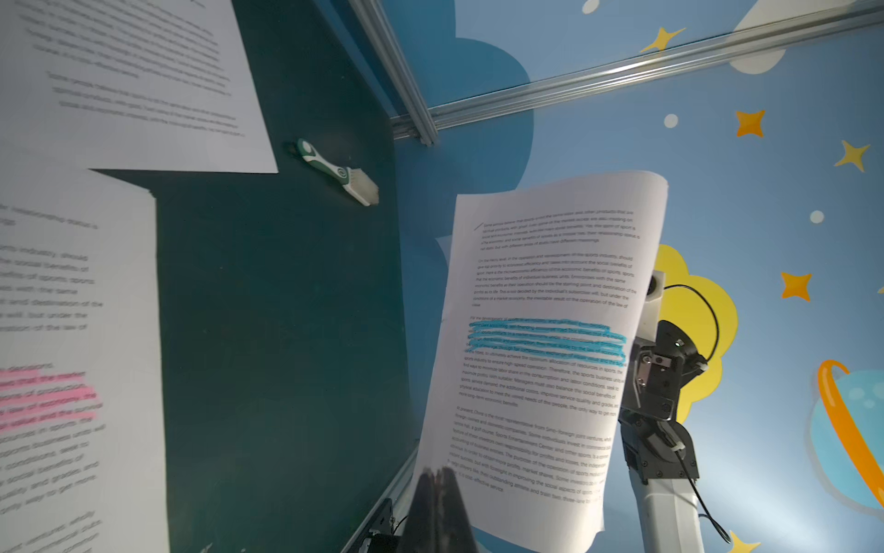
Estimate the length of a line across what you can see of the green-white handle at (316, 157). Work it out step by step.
Real span ≈ 9.0 cm
Edges: (296, 144), (350, 180)
Span in the image = √((350 - 296)² + (180 - 144)²) = 65 px
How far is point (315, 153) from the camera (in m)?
0.39
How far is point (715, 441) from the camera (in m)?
0.60
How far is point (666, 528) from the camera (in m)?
0.35
